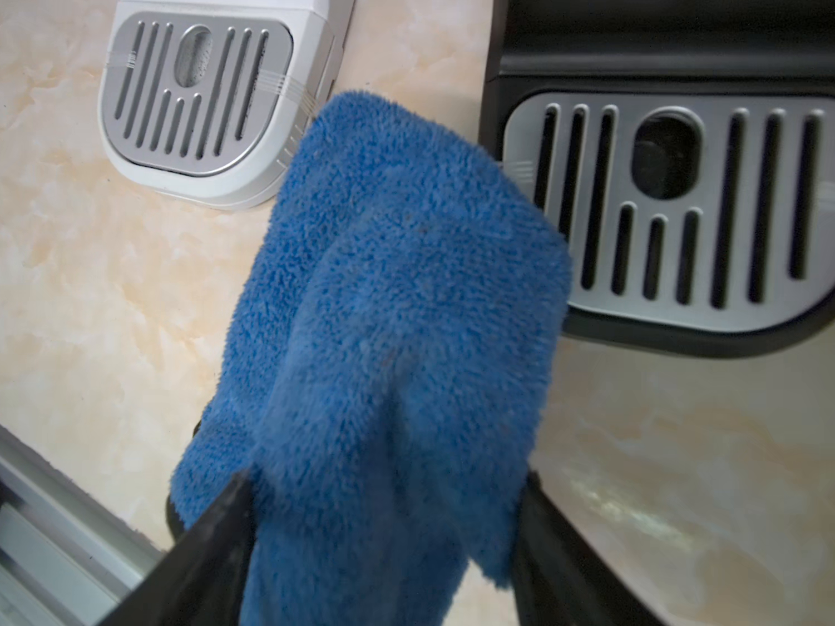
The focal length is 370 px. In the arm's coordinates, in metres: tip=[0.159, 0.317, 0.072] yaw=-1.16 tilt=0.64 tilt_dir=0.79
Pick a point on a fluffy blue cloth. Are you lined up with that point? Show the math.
Fluffy blue cloth: at (394, 357)
Going straight down, the gripper lands at: (422, 433)
Offset right in the image ≈ 0.008 m (as if seen from straight overhead; perspective puts the point's pixel left of the landing spot)
Offset up in the image ≈ 0.033 m
Image right, in the arm's axes = (cos(yaw), sin(yaw)) = (cos(-1.16), sin(-1.16)) = (0.399, -0.917)
Image up, in the arm's axes = (-sin(yaw), cos(yaw)) = (0.917, 0.399)
Move = offset right · image right + offset up · image up = 0.008 · (0.399, -0.917) + 0.033 · (0.917, 0.399) = (0.033, 0.006) m
Target = tip + move = (0.159, 0.317) + (0.033, 0.006) = (0.192, 0.323) m
Distance to move = √(0.033² + 0.006²) = 0.034 m
Lined up (within 0.02 m)? 0.034 ≥ 0.02, so no
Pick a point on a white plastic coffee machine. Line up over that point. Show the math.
White plastic coffee machine: at (227, 38)
Going straight down, the gripper lands at: (422, 433)
Offset right in the image ≈ -0.082 m
Offset up in the image ≈ 0.160 m
Image right, in the arm's axes = (cos(yaw), sin(yaw)) = (cos(-1.16), sin(-1.16)) = (0.399, -0.917)
Image up, in the arm's axes = (-sin(yaw), cos(yaw)) = (0.917, 0.399)
Move = offset right · image right + offset up · image up = -0.082 · (0.399, -0.917) + 0.160 · (0.917, 0.399) = (0.114, 0.139) m
Target = tip + move = (0.159, 0.317) + (0.114, 0.139) = (0.273, 0.456) m
Distance to move = √(0.114² + 0.139²) = 0.180 m
Lined up already (within 0.02 m)? 0.180 ≥ 0.02, so no
